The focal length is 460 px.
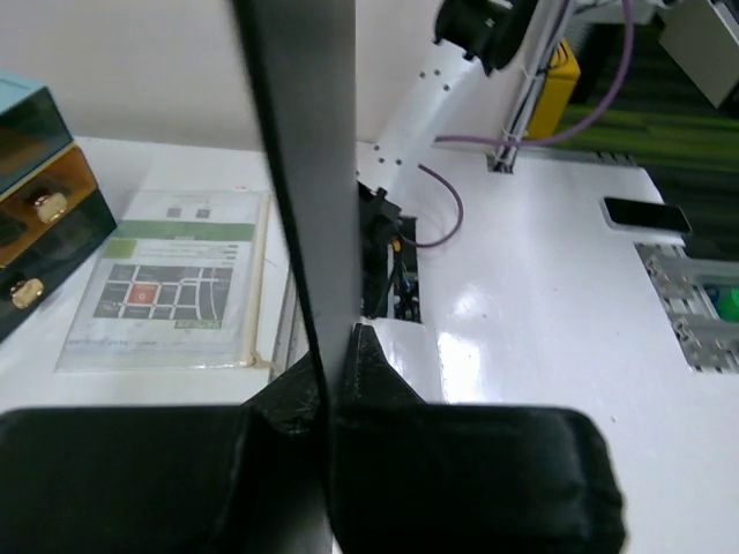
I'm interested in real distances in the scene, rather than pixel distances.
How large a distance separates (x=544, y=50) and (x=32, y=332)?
2.621ft

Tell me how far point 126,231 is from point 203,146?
278 millimetres

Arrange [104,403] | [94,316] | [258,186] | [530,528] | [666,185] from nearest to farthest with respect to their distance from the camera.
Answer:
[530,528] → [104,403] → [94,316] → [258,186] → [666,185]

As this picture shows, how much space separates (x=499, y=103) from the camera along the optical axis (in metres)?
0.783

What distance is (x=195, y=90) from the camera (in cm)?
78.9

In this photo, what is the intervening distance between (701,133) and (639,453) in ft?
8.812

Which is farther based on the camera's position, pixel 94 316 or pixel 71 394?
pixel 94 316

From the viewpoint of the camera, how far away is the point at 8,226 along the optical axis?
517 mm

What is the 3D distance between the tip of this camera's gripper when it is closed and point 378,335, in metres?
0.458

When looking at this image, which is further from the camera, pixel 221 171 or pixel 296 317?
pixel 221 171

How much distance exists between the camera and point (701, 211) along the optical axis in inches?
81.90

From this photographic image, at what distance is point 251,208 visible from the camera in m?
0.735

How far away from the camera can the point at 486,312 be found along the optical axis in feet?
2.136

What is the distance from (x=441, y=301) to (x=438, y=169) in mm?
302

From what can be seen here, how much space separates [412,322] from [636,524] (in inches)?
13.58

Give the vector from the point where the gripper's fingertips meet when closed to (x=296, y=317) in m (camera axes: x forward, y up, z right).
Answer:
(0.484, -0.034, -0.096)

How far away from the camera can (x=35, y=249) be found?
1.837ft

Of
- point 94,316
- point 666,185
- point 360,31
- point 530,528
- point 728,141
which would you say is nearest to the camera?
point 530,528

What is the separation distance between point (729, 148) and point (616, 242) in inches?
92.63

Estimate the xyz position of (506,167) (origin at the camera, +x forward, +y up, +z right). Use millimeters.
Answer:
(849, 213, 256)

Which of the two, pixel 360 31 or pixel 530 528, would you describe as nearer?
pixel 530 528

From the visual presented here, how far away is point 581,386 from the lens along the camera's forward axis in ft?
1.941

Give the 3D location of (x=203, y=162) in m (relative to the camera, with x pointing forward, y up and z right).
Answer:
(0.797, 0.210, -0.292)

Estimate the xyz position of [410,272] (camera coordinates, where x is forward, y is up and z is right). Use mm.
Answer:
(687, 13, 62)

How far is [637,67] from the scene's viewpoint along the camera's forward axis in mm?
2914

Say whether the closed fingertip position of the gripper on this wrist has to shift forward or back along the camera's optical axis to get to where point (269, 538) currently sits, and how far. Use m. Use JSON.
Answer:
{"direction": "back", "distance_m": 0.100}

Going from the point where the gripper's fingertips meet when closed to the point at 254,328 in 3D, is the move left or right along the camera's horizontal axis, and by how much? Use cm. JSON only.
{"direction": "left", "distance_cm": 14.6}
